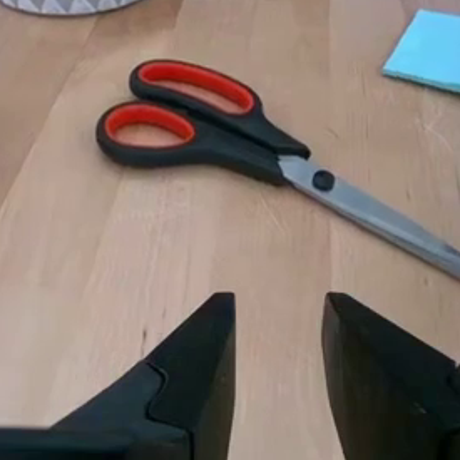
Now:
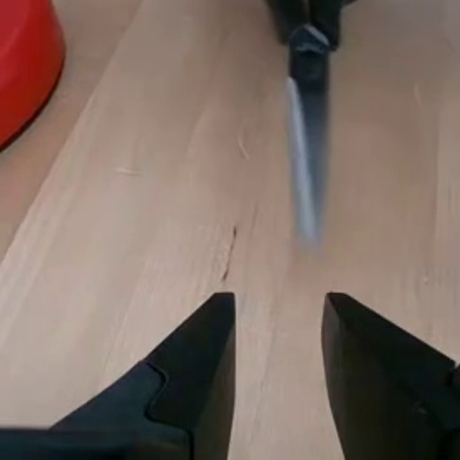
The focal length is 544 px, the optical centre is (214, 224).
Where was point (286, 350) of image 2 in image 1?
hidden
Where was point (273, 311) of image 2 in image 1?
hidden
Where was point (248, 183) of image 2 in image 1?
[157, 283]
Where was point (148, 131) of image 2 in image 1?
[59, 237]
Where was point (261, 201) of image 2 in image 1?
[170, 300]
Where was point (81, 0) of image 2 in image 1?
out of view
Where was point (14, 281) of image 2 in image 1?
out of view
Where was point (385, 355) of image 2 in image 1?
on the gripper
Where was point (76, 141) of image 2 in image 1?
out of view
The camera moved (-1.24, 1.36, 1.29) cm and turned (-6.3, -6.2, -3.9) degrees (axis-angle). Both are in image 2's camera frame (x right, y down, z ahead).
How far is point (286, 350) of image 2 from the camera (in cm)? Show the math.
Same point in image 1: hidden, so can't triangulate
Estimated depth ~ 16.3 cm
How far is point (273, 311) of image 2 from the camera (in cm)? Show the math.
Same point in image 1: hidden, so can't triangulate
Estimated depth ~ 17.0 cm
